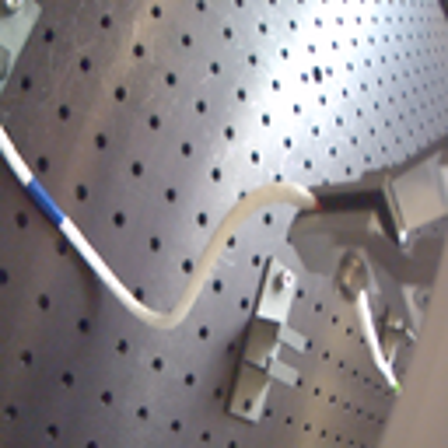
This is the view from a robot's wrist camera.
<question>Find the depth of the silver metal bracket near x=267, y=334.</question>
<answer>257 mm</answer>
